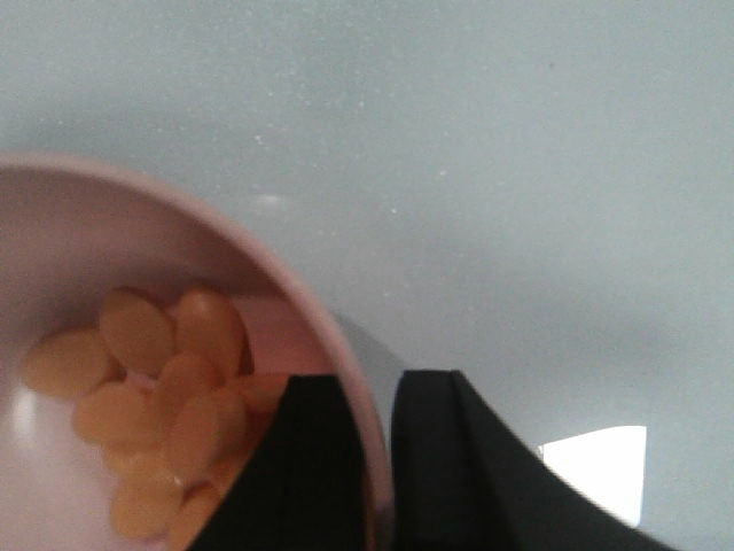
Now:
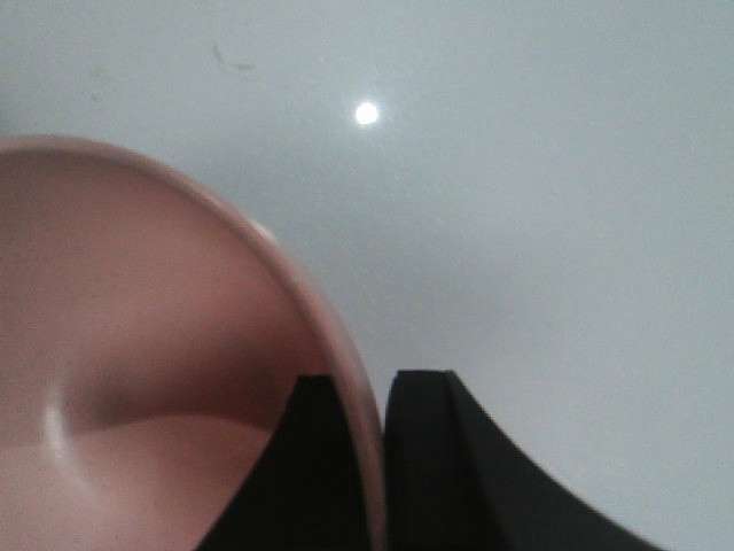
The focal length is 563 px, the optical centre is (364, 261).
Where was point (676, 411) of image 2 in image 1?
out of view
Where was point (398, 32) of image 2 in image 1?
out of view
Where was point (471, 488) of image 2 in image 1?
on the gripper
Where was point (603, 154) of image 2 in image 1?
out of view
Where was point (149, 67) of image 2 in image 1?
out of view
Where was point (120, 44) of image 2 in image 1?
out of view
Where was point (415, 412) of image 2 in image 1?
on the gripper
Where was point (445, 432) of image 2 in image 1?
on the gripper
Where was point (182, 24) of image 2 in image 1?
out of view
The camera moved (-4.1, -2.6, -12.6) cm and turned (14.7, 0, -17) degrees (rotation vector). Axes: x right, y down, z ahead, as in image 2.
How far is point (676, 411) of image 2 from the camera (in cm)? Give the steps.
Match in image 1: out of view, so can't triangulate
Estimated depth ≈ 25.7 cm
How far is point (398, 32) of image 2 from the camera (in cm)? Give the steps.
Match in image 1: out of view, so can't triangulate
Estimated depth ≈ 32.4 cm
